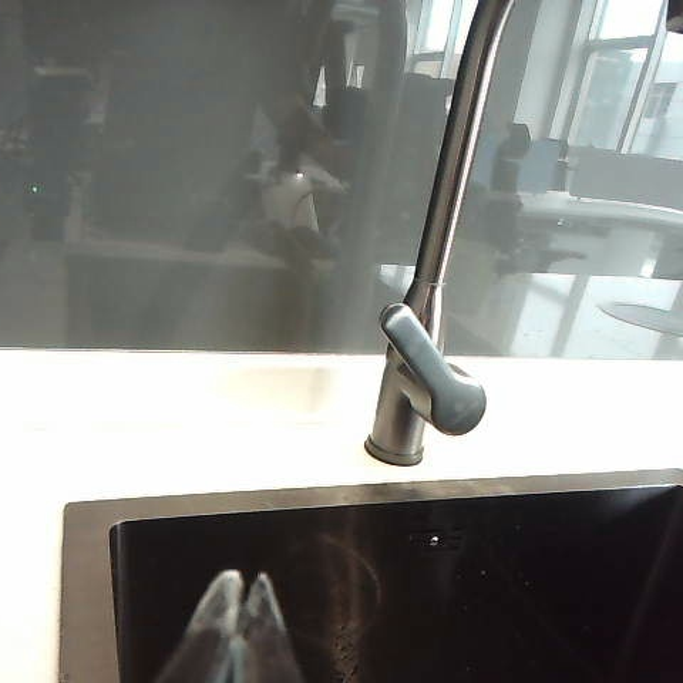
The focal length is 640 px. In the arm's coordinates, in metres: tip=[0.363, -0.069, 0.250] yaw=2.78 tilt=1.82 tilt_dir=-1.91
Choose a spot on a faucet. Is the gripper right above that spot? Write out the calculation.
Faucet: at (424, 390)
Going straight down, the gripper lands: below the image
Offset right in the image ≈ 0.094 m
Offset up in the image ≈ 0.331 m
Image right, in the arm's axes = (cos(yaw), sin(yaw)) = (cos(2.78), sin(2.78)) = (-0.935, 0.354)
Image up, in the arm's axes = (-sin(yaw), cos(yaw)) = (-0.354, -0.935)
Move = offset right · image right + offset up · image up = 0.094 · (-0.935, 0.354) + 0.331 · (-0.354, -0.935) = (-0.205, -0.276) m
Target = tip + move = (0.363, -0.069) + (-0.205, -0.276) = (0.158, -0.345) m
Length of the move = √((-0.205)² + (-0.276)²) = 0.344 m
Lined up (within 0.02 m)? 0.344 ≥ 0.02, so no
